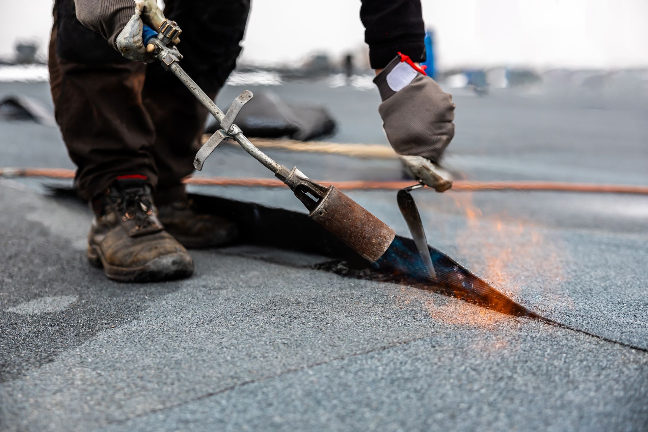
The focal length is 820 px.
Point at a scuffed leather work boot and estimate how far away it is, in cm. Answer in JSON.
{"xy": [134, 237], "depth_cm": 127.4}
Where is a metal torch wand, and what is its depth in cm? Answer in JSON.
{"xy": [300, 184], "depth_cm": 109.7}
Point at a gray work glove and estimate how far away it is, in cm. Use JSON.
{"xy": [416, 119], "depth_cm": 115.2}
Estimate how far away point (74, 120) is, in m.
1.273
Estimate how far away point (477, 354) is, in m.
0.964
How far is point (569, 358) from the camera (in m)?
0.960
